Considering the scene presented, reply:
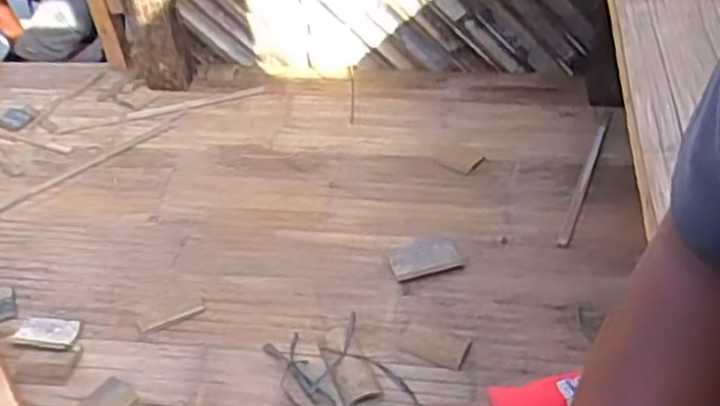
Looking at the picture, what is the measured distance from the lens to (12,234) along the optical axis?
153.9 cm

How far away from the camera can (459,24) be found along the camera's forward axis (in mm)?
1803

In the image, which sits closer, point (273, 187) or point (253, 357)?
point (253, 357)

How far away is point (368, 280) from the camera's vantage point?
4.456 feet

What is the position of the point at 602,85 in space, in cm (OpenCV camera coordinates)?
(57.8, -27.9, 174.3)

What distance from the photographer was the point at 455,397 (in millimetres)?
1170

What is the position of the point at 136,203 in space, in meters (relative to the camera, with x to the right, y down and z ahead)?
(-0.485, 0.001, 1.584)

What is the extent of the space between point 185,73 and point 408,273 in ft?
2.886

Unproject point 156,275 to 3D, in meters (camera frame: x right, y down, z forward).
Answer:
(-0.396, 0.142, 1.422)

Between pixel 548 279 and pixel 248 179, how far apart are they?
2.259 feet

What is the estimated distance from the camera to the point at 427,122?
1.691m

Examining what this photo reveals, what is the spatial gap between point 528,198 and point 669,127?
0.612 m

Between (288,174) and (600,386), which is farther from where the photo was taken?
(288,174)

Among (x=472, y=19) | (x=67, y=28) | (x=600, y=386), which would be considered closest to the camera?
(x=600, y=386)

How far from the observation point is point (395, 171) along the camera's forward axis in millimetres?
1571

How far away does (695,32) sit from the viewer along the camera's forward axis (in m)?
1.028

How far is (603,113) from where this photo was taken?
167.8 centimetres

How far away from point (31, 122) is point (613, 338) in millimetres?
1732

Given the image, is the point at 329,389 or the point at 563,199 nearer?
the point at 329,389

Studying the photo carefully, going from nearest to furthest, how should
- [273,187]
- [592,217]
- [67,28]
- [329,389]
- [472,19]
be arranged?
1. [329,389]
2. [592,217]
3. [273,187]
4. [472,19]
5. [67,28]

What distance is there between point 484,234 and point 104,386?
747mm

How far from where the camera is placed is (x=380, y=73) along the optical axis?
74.47 inches

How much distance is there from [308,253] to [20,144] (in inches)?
32.82
